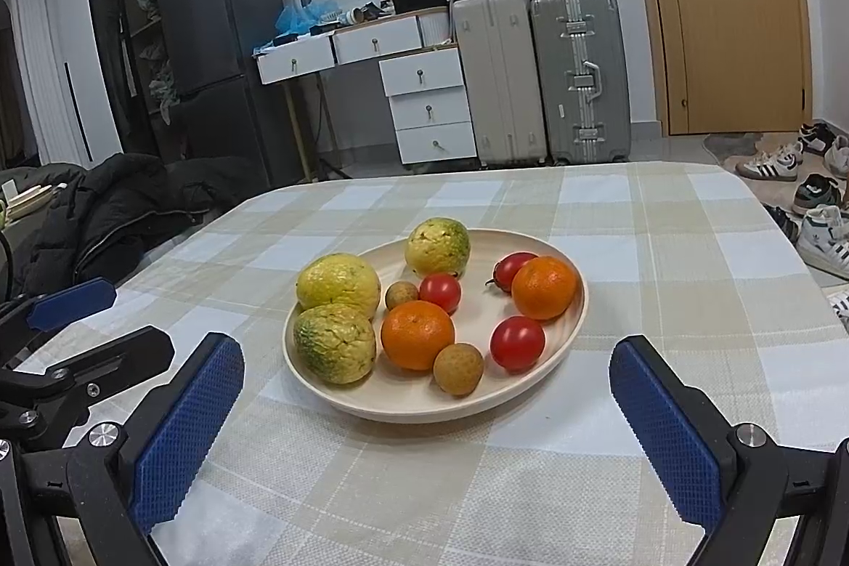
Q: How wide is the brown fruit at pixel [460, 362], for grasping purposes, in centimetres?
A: 2.6 cm
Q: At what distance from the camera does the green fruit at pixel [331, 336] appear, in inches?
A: 9.3 in
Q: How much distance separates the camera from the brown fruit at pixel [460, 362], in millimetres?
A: 223 mm
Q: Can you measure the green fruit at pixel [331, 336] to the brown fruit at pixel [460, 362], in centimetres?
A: 7.2 cm
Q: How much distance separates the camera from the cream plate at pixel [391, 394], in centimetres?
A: 24.0 cm
